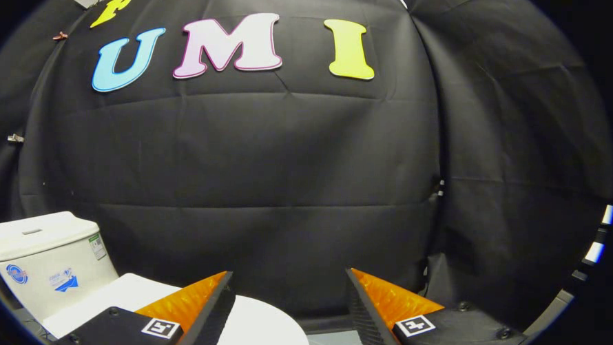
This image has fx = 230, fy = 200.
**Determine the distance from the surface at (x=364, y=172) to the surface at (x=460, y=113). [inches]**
17.7 inches

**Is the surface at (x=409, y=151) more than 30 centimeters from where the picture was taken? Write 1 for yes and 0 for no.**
1

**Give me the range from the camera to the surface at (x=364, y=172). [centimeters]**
70.8 centimeters

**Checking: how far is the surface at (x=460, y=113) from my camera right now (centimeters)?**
65.3 centimeters

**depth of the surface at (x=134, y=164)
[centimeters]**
56.7 centimeters

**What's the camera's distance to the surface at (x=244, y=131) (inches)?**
25.1 inches

